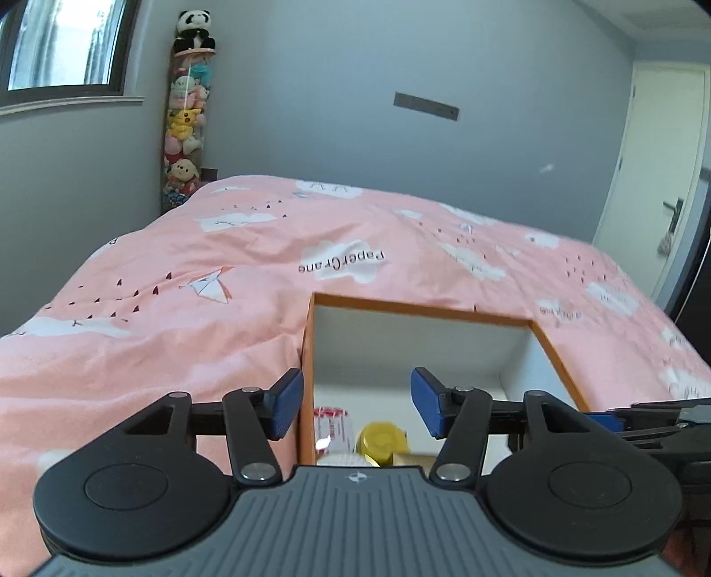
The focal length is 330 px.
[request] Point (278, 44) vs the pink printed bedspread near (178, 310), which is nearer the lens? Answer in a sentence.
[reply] Between the pink printed bedspread near (178, 310) and point (278, 44), the nearer to the camera turns out to be the pink printed bedspread near (178, 310).
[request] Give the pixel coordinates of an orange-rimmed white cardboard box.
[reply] (447, 314)
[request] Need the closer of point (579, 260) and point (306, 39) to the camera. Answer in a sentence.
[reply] Between point (579, 260) and point (306, 39), the one closer to the camera is point (579, 260).
